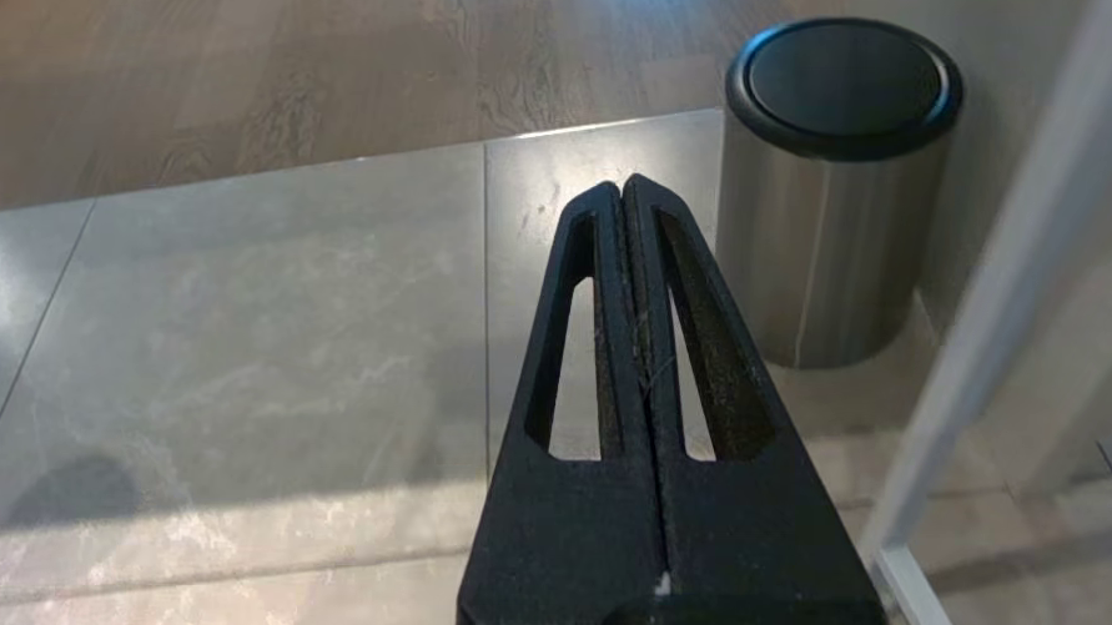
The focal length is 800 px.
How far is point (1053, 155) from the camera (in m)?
0.30
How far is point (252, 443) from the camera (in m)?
0.86
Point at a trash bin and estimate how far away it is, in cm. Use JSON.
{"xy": [840, 81], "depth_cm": 69.6}
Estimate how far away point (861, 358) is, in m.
0.83
